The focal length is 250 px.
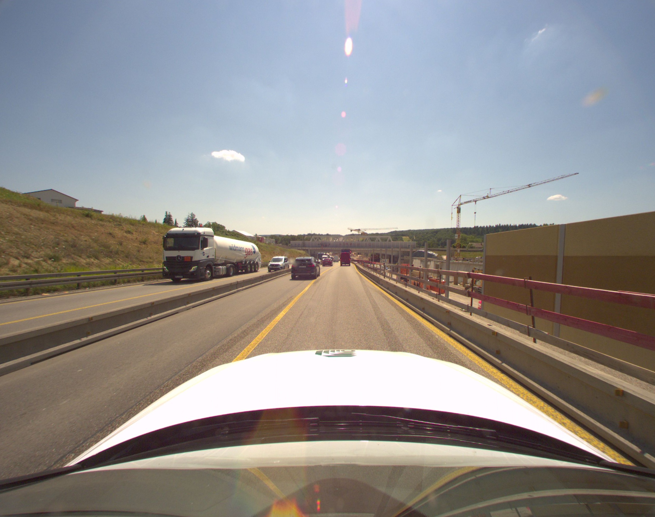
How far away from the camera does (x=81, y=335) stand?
4341 millimetres

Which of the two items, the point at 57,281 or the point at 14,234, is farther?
the point at 14,234

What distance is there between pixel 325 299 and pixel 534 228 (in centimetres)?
1003

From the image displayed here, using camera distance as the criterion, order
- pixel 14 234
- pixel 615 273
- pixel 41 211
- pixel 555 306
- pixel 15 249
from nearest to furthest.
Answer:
pixel 615 273, pixel 555 306, pixel 15 249, pixel 14 234, pixel 41 211

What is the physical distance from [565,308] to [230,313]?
40.1 ft

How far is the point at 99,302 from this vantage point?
8866 millimetres

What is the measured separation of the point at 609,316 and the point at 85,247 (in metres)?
30.2

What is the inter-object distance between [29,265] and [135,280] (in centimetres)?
507

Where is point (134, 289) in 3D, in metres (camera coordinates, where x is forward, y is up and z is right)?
(12.62, -1.66, -10.17)

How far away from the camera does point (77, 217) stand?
22.4 metres

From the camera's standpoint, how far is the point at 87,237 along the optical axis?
20.4m

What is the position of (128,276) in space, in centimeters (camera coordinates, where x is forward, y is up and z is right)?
(1479, -117, -1227)

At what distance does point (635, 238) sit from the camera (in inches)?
288

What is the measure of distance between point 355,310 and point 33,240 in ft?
70.9

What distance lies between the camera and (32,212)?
18.7m

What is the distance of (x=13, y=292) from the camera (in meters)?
9.81

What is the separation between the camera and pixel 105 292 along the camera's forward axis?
457 inches

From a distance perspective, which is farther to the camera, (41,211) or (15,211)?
(41,211)

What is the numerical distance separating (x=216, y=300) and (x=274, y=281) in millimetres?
7370

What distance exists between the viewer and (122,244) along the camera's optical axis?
905 inches

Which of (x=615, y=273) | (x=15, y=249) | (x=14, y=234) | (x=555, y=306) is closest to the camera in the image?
(x=615, y=273)

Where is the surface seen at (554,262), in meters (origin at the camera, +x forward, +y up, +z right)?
(10.08, -0.23, 9.12)

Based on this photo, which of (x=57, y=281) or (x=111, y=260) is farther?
(x=111, y=260)
